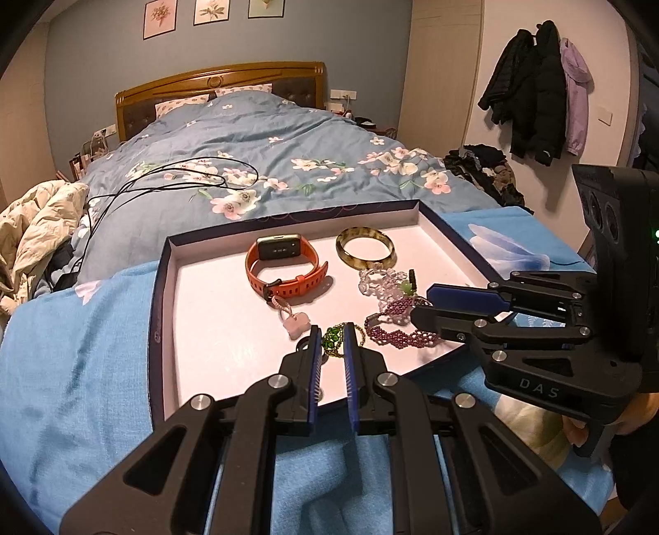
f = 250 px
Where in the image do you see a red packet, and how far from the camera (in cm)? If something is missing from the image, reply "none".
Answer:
none
How much depth separates point column 434, row 303 from the bed at column 255, row 135? If something is missing from the image, reply "none".
Answer:
77.1 cm
